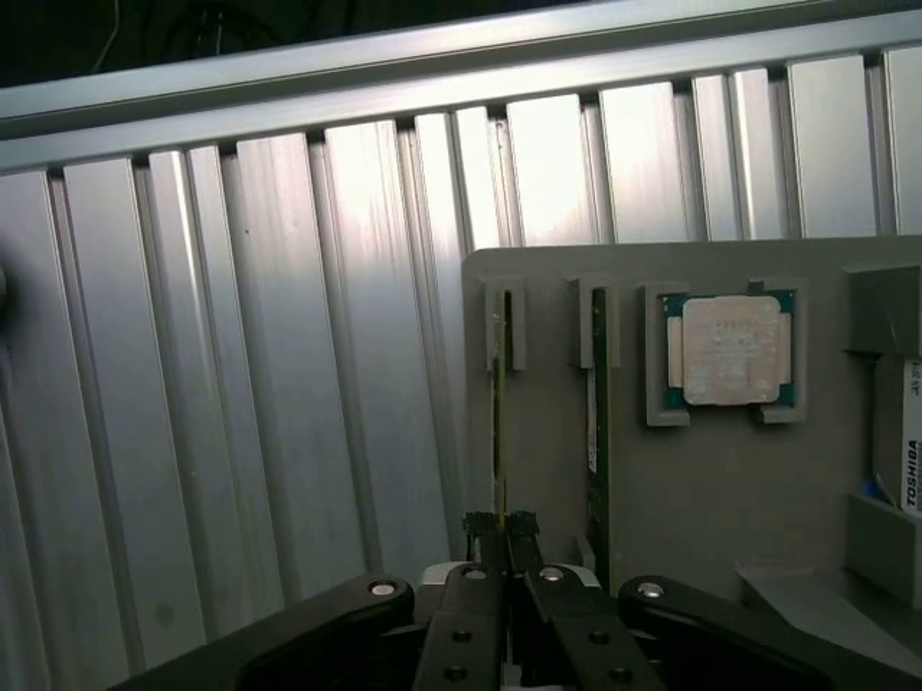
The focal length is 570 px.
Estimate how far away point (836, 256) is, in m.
0.234
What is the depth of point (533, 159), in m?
0.245
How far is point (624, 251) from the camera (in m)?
0.237
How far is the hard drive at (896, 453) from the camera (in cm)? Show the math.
Physical span ≈ 5.9 cm
Edges: (896, 356), (896, 507)
Span in the image = 507 - 356 = 151 px
Depth = focal length · physical span / span in the image = 570 · 5.9 / 151 = 22.3 cm
